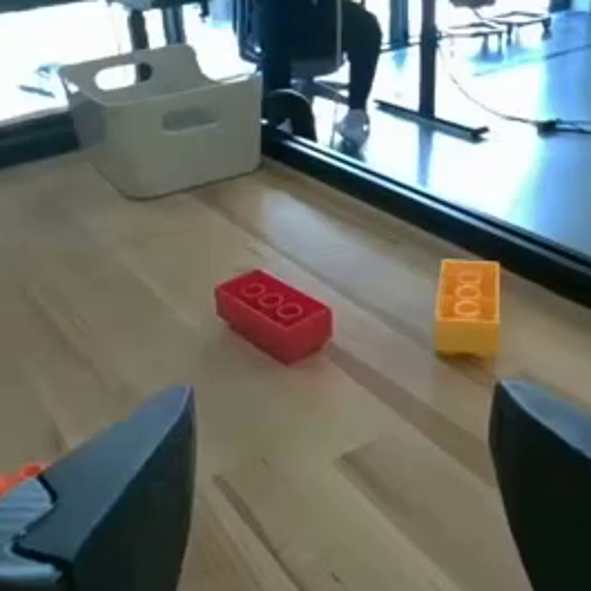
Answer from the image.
Input: Imagine arms parked at each side of the frame. Which arm, right or left, would need to stretch more to reach the white bin near 168,130?
Output: right
Input: If a spotlight crossed the photo starting at the right edge, would it light the white bin near 168,130 after or before lighting the centre?
Output: after
